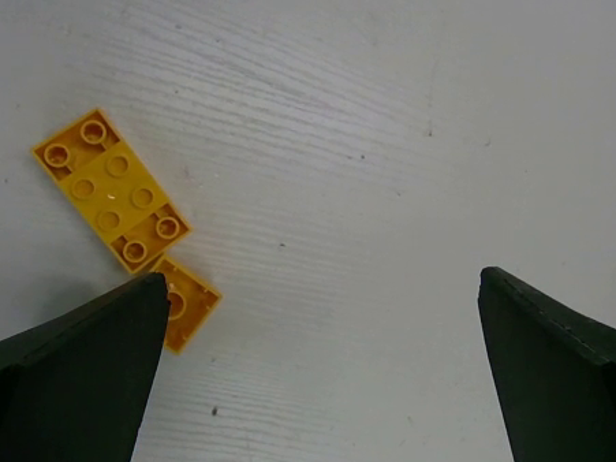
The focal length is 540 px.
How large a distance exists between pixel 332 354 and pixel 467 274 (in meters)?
0.088

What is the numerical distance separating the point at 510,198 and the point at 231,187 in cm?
15.9

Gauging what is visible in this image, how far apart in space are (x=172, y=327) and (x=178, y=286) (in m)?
0.018

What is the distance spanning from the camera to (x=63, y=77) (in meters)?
0.231

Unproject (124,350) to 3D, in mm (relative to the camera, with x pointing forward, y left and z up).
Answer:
(123, 40, -26)

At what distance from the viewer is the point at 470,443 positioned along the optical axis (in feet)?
1.012

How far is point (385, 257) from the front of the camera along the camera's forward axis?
282mm

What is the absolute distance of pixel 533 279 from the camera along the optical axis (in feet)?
1.026

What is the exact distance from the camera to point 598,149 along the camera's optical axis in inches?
12.59

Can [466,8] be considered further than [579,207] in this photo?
No

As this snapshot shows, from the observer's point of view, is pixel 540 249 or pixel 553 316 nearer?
pixel 553 316

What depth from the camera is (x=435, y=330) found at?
11.61 inches

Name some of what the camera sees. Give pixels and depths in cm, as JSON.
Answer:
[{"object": "yellow plate", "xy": [111, 190], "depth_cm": 22.3}, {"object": "white table", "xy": [380, 44], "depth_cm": 27.1}]

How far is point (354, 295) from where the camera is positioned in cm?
27.9

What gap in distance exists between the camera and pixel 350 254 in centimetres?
27.6

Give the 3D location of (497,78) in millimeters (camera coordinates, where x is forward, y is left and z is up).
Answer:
(293, -106, 85)

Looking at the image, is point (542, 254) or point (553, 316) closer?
point (553, 316)

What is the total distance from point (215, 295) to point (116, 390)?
118 millimetres
